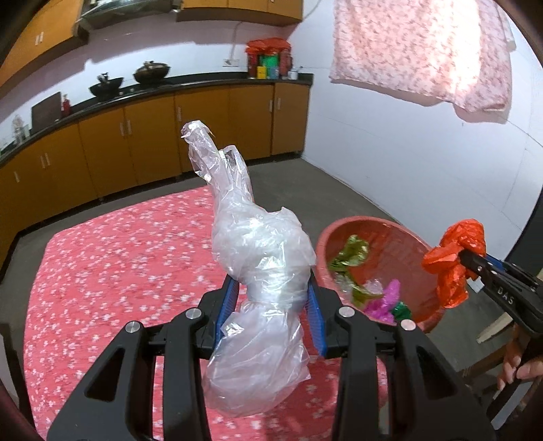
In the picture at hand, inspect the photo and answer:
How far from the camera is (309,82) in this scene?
1.565m

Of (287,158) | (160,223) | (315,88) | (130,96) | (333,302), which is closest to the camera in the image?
(333,302)

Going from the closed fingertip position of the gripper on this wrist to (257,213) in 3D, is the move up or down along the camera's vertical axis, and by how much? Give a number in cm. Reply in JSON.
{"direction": "up", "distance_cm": 3.9}

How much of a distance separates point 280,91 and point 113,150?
1396 millimetres

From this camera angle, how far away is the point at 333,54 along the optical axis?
123.4 centimetres

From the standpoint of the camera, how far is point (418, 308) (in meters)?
0.331

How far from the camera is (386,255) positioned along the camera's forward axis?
17.75 inches

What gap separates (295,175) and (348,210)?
594 millimetres

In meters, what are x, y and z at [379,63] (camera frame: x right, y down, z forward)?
(0.698, -1.019, 0.927)

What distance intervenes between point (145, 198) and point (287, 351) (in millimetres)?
1630

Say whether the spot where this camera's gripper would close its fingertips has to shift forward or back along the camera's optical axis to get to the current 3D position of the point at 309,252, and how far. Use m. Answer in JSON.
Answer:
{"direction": "back", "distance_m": 0.024}

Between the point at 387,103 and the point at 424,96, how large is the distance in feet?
0.920

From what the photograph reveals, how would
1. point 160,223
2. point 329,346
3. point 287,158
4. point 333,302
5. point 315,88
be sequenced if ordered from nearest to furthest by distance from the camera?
point 329,346
point 333,302
point 160,223
point 315,88
point 287,158

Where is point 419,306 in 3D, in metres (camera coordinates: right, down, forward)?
(0.310, 0.181, 0.331)

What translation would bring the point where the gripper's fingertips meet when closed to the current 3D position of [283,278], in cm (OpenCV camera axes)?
(0.6, -0.8, -3.7)

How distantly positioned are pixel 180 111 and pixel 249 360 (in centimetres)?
159.4

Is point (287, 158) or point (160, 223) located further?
point (287, 158)

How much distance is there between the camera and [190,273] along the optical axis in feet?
0.972

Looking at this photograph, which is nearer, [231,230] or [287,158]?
[231,230]

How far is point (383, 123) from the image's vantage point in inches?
44.74

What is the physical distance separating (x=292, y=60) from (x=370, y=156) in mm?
1306

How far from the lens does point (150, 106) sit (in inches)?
44.00

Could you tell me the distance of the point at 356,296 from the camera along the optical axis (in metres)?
0.345

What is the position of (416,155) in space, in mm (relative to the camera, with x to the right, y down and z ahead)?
(878, -396, 1001)

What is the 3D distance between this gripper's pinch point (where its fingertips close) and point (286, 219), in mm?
40

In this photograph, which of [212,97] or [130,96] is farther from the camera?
[212,97]

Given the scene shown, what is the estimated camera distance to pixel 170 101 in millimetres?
1174
